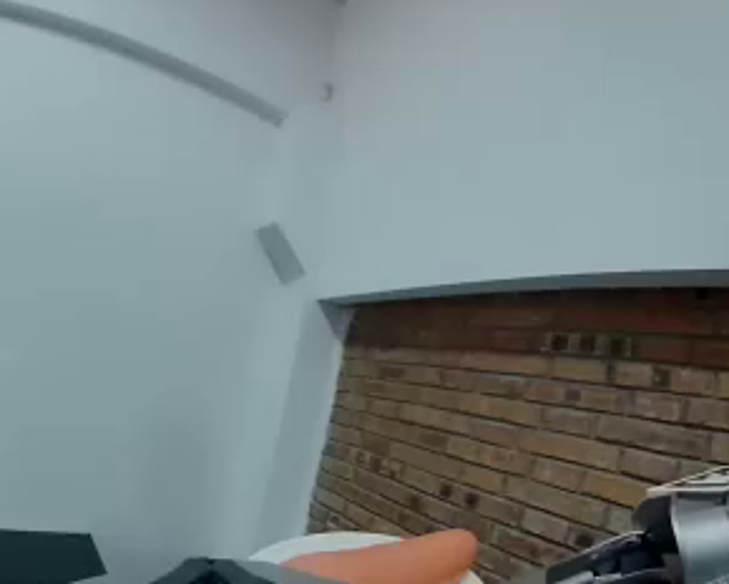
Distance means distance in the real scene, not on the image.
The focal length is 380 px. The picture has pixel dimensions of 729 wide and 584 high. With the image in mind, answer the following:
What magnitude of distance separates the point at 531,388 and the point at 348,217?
0.793 meters

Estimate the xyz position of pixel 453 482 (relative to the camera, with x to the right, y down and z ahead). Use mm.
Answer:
(261, 478, 971)

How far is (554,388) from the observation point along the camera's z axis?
0.913 metres

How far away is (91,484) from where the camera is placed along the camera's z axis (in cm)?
83.2

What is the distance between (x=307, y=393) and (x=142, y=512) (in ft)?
2.319

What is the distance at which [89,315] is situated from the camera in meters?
0.910

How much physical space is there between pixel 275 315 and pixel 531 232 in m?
0.867

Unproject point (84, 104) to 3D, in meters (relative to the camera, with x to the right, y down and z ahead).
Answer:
(-0.818, -0.664, 0.971)

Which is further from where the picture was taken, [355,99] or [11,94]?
[355,99]

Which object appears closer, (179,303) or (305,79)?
(179,303)

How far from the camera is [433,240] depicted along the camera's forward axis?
3.650 feet

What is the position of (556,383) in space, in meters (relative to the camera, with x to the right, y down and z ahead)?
(0.459, 0.193, 0.914)

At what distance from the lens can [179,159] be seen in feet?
3.910

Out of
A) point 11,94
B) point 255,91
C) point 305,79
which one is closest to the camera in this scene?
point 11,94

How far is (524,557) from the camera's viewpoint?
0.782 m

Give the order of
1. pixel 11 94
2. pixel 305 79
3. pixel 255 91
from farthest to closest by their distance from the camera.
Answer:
1. pixel 305 79
2. pixel 255 91
3. pixel 11 94

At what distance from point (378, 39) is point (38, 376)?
5.863 ft

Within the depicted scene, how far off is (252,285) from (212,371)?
347mm

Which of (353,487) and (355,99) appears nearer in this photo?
(353,487)

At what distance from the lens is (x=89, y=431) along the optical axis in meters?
0.856

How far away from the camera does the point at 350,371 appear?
53.42 inches

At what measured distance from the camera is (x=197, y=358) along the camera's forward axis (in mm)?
1151

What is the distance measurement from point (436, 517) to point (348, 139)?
1.322 m
